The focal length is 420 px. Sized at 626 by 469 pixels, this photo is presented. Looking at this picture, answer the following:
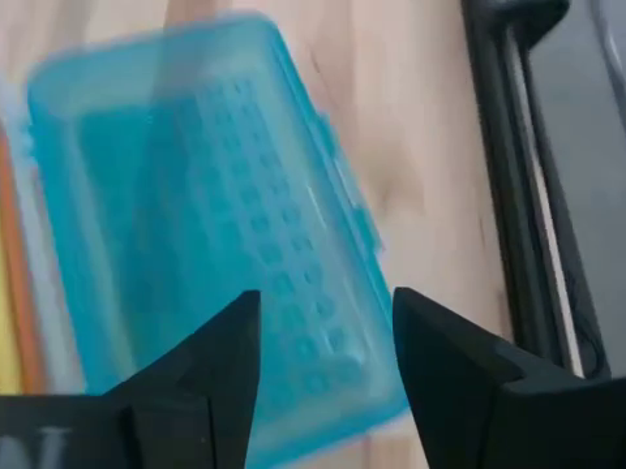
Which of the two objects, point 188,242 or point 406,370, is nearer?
point 406,370

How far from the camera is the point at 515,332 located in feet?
0.861

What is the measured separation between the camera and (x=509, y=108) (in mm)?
326

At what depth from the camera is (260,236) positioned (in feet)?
0.776

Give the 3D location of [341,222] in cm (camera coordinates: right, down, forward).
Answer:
(1.6, -0.8, 25.6)

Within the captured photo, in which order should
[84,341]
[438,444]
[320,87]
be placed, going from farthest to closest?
[320,87]
[84,341]
[438,444]

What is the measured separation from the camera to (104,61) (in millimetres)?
247

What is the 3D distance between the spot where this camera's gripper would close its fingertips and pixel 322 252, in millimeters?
136

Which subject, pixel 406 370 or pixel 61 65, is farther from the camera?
pixel 61 65

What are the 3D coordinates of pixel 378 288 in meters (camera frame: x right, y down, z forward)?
(0.038, 0.031, 0.247)

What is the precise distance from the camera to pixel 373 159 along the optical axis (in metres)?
0.280

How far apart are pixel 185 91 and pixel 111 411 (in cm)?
25.3

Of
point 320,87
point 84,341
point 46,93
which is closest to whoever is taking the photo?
point 84,341

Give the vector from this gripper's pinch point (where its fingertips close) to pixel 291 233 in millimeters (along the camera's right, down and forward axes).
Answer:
(-15, -20, 134)

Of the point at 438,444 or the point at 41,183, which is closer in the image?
the point at 438,444

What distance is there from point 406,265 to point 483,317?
5.7 centimetres

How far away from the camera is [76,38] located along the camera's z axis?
0.812ft

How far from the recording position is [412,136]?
297mm

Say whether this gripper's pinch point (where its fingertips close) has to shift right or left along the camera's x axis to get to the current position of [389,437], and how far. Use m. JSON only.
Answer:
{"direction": "right", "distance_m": 0.037}

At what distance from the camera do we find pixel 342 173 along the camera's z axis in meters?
0.268

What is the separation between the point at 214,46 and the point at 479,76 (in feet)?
0.669

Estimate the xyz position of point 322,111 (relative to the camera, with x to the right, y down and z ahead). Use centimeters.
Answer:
(0.6, -8.3, 28.3)

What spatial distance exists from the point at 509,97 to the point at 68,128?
1.019 ft

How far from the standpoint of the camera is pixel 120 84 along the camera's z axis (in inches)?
9.63

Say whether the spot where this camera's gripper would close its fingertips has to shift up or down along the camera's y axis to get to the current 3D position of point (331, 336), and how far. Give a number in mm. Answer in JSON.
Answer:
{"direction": "down", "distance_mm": 37}

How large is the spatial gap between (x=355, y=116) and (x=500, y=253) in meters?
0.132

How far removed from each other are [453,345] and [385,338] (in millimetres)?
168
